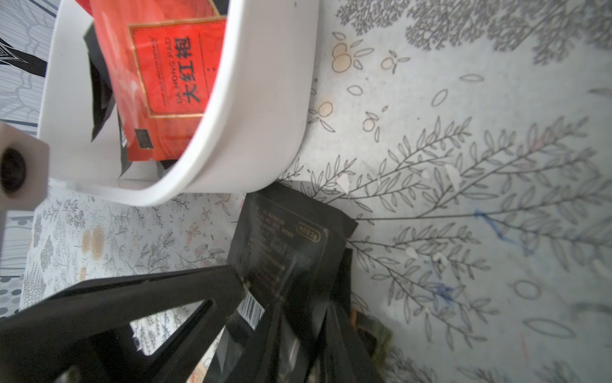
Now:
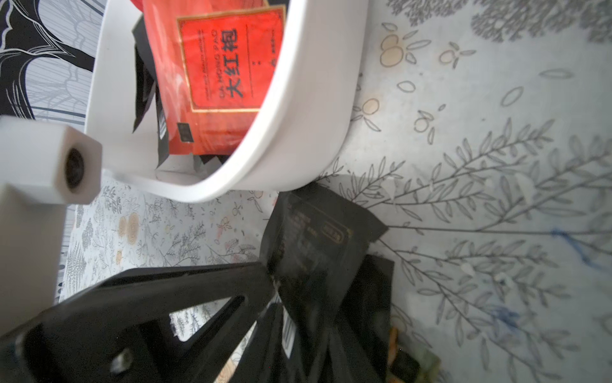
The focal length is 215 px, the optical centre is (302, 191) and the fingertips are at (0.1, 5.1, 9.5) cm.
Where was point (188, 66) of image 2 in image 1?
[142, 73]
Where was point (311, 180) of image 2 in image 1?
[274, 180]
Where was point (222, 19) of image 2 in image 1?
[174, 27]
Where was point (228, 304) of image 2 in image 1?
[198, 311]
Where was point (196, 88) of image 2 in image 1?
[153, 94]
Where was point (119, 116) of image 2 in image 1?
[75, 124]
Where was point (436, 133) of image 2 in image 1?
[381, 131]
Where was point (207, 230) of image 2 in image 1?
[177, 238]
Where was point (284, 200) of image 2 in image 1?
[251, 202]
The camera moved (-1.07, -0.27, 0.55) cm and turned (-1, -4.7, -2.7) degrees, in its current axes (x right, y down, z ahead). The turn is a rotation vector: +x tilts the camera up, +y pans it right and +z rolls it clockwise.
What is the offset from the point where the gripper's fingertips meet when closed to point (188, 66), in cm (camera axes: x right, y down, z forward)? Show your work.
Same point in image 1: (142, 73)
Lens distortion: small
With the camera's turn undone = (142, 73) rotated by (1, 4.7, 2.7) degrees = (172, 68)
Disparity in x = 172 - 188 = -16 px
Pixels from centre = 172 - 302 = -130 px
Depth = (focal length · move right - pixels from centre · move ahead) / disparity = (215 · (-1.07) - (-130) · 0.55) / (-16) = (-230.05 - (-71.5)) / (-16) = -158.55 / (-16) = 9.9 cm
Right of the camera ≈ -5.3 cm
Down from the camera ≈ -5.4 cm
Offset = (right, down, depth) - fingertips = (-5.3, -5.4, 9.9) - (0.1, 5.1, 9.5) = (-5.4, -10.5, 0.4) cm
Between the fingers? no
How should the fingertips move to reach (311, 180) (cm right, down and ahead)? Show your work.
Same point in image 1: (274, 180)
Lens distortion: small
With the camera's turn undone = (274, 180) rotated by (1, 4.7, 2.7) degrees = (292, 175)
Disparity in x = 292 - 311 = -19 px
Pixels from centre = 292 - 302 = -10 px
Depth = (focal length · move right - pixels from centre · move ahead) / disparity = (215 · (-1.07) - (-10) · 0.55) / (-19) = (-230.05 - (-5.5)) / (-19) = -224.55 / (-19) = 11.8 cm
Right of the camera = (x - centre x) · depth / focal length = (311 - 302) · 11.8 / 215 = 0.5 cm
Down from the camera = (y - centre y) · depth / focal length = (180 - 191) · 11.8 / 215 = -0.6 cm
Offset = (right, down, depth) - fingertips = (0.5, -0.6, 11.8) - (0.1, 5.1, 9.5) = (0.4, -5.7, 2.3) cm
Between the fingers? no
